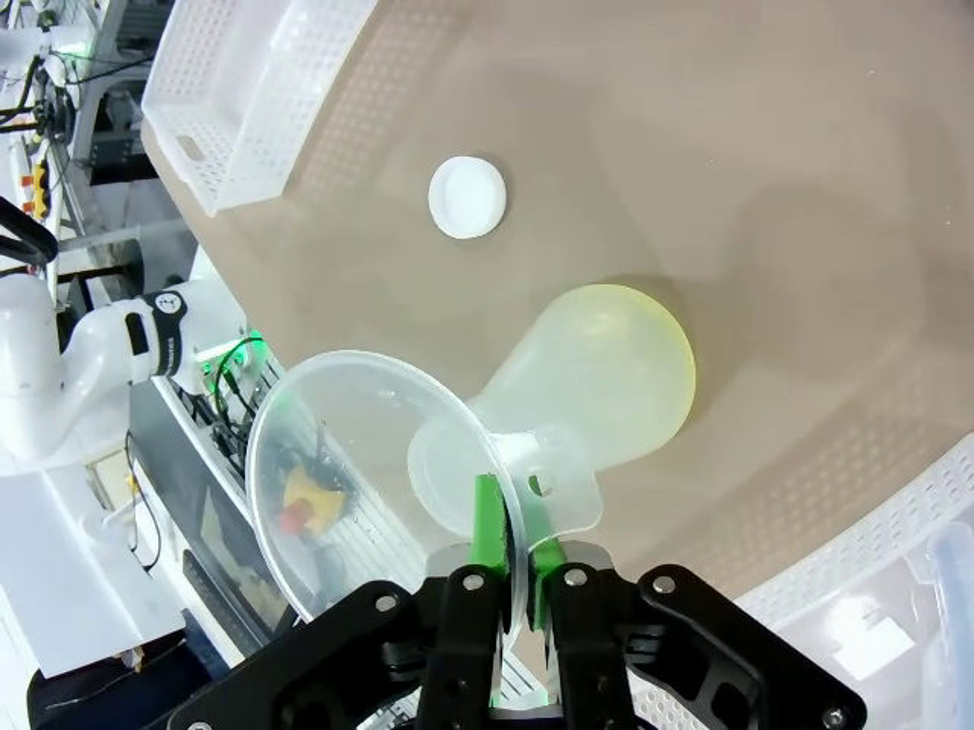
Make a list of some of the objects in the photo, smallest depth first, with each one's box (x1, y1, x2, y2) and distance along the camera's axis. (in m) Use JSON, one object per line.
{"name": "clear plastic container", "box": [247, 351, 527, 620], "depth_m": 0.175}
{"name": "white round lid", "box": [429, 157, 507, 239], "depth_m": 0.345}
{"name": "white plastic basket", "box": [143, 0, 377, 214], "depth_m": 0.471}

